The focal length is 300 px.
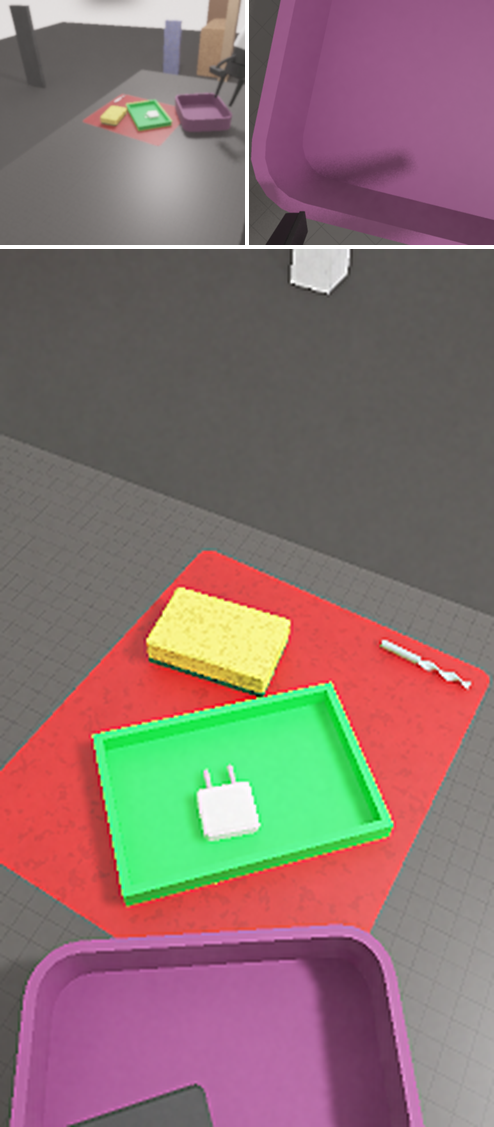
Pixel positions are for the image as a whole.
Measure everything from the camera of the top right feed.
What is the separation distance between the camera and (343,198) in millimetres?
162

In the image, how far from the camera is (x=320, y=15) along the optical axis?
0.176m

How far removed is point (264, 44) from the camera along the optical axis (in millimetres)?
199

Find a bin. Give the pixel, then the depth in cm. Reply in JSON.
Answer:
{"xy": [439, 117], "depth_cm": 18.2}

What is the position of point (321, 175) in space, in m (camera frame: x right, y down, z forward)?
(-0.032, 0.034, 0.193)

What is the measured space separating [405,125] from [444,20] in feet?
0.225

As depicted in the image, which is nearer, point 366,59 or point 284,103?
point 284,103

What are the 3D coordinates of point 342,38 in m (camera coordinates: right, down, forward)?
(-0.018, -0.053, 0.188)

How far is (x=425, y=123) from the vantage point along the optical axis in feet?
0.601

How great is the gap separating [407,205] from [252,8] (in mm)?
160

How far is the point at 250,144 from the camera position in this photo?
0.666 ft

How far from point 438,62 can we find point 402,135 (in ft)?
0.165

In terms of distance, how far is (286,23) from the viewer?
142 millimetres

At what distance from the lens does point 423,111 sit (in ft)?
0.600

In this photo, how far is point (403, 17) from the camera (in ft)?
0.599
